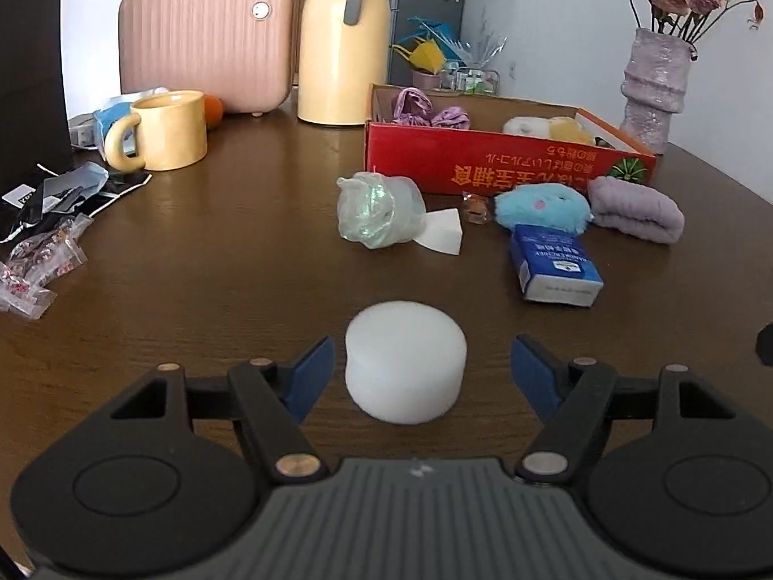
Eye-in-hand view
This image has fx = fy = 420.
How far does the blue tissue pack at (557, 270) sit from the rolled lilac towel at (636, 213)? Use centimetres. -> around 16 centimetres
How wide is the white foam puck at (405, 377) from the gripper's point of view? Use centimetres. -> around 5 centimetres
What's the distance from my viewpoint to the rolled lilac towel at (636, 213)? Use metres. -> around 0.37 metres
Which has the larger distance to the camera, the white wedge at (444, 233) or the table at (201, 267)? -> the white wedge
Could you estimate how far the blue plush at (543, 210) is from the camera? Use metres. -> around 0.34 metres
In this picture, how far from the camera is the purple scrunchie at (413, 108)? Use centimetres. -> around 53 centimetres
